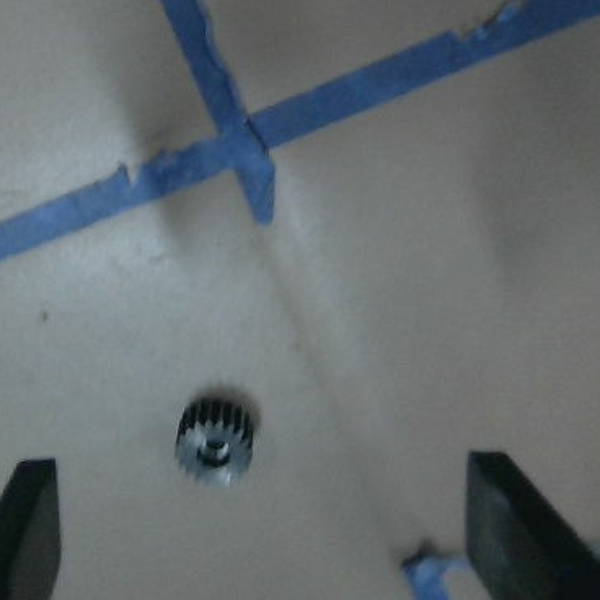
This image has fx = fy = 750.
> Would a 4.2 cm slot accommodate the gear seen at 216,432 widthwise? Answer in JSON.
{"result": true}
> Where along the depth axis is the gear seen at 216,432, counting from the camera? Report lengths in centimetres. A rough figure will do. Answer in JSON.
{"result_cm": 21}
